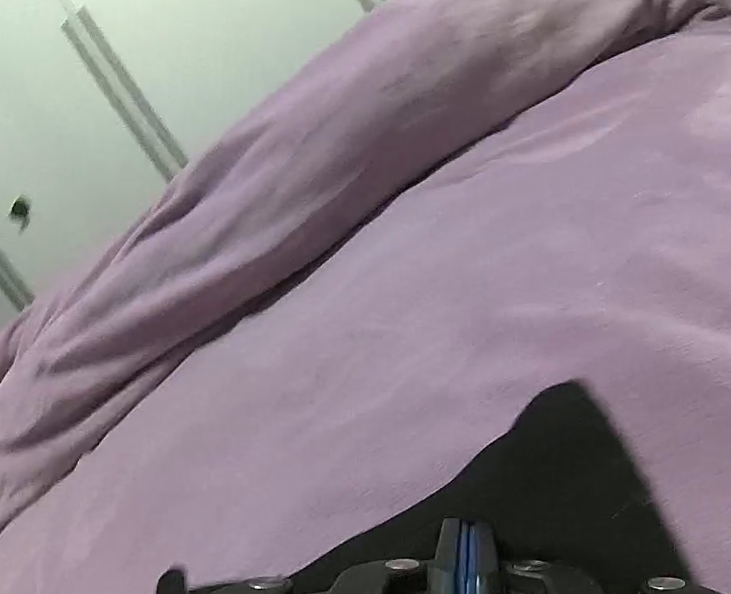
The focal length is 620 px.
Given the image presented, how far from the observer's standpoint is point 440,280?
323 mm

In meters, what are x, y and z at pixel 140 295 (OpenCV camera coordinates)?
(-0.230, -0.007, 0.607)

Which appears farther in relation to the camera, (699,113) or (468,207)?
(468,207)

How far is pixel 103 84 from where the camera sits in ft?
5.847

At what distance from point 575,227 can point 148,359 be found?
465 millimetres

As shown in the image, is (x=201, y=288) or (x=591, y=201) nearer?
(x=591, y=201)

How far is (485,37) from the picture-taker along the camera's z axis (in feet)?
1.807

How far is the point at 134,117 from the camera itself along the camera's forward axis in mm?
1826

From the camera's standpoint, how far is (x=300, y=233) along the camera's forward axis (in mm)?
564

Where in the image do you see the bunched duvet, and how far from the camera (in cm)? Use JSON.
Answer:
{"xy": [295, 177], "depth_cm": 55.8}

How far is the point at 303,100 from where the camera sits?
57.8 cm

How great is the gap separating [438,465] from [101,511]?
0.311m

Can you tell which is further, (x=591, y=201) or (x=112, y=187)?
(x=112, y=187)

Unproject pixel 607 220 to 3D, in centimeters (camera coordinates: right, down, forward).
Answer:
(10.4, -3.6, 25.5)

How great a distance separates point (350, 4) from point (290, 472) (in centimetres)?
171.5

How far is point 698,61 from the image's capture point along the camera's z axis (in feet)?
1.247

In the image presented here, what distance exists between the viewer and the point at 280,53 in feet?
5.766

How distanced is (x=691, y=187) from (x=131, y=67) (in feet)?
6.207
